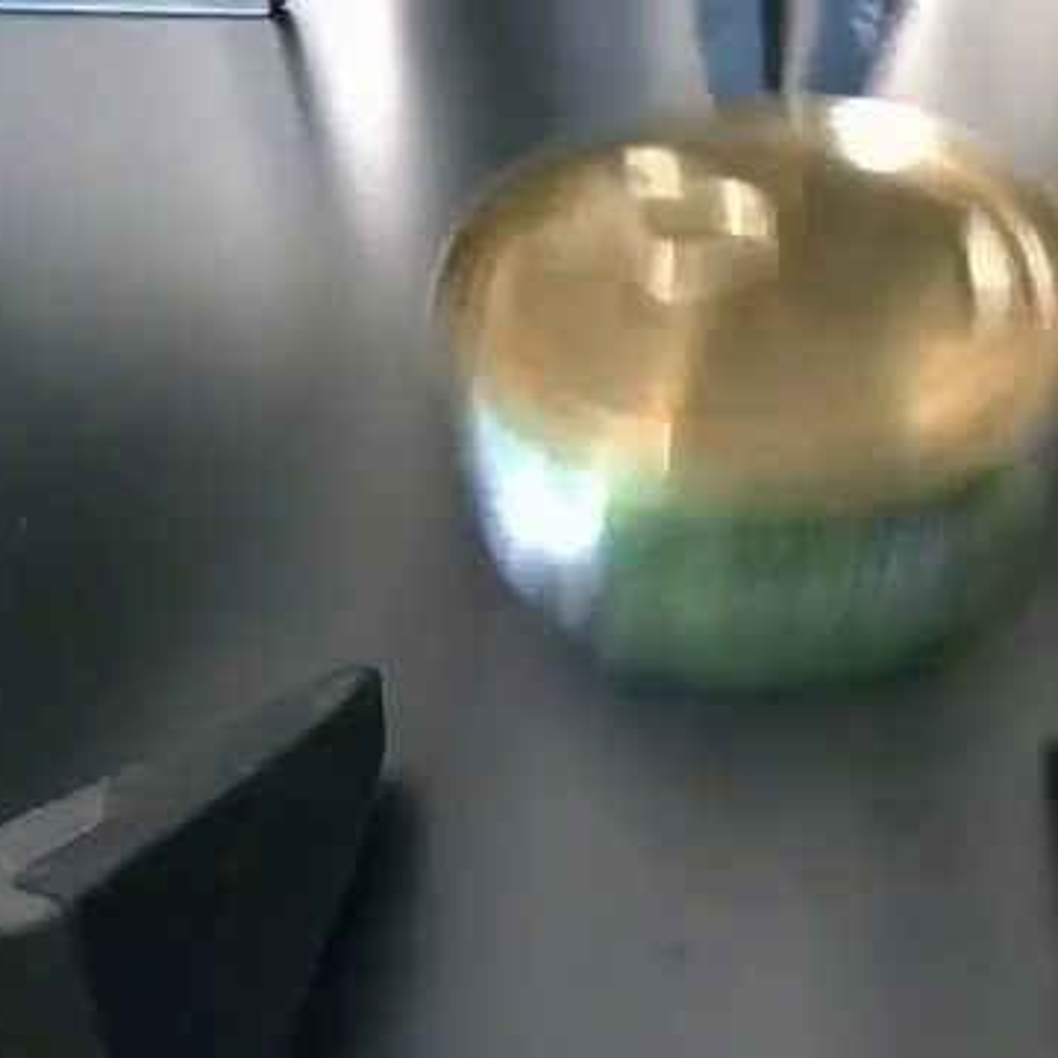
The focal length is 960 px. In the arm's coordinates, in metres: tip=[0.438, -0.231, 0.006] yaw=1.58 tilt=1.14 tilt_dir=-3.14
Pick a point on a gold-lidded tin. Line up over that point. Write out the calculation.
Gold-lidded tin: at (686, 489)
Where the gripper would land: (730, 733)
Error right in the image ~ -0.006 m
Error up in the image ~ 0.009 m
Image right, in the arm's axes = (cos(yaw), sin(yaw)) = (cos(1.58), sin(1.58)) = (-0.009, 1.000)
Image up, in the arm's axes = (-sin(yaw), cos(yaw)) = (-1.000, -0.009)
Move = error right * image right + error up * image up = -0.006 * (-0.009, 1.000) + 0.009 * (-1.000, -0.009) = (-0.009, -0.006) m
Goal = tip + move = (0.438, -0.231) + (-0.009, -0.006) = (0.429, -0.237) m
Distance to move = sqrt((-0.009)**2 + (-0.006)**2) = 0.011 m
Lined up to begin with (within 0.02 m)? 0.011 < 0.02, so yes
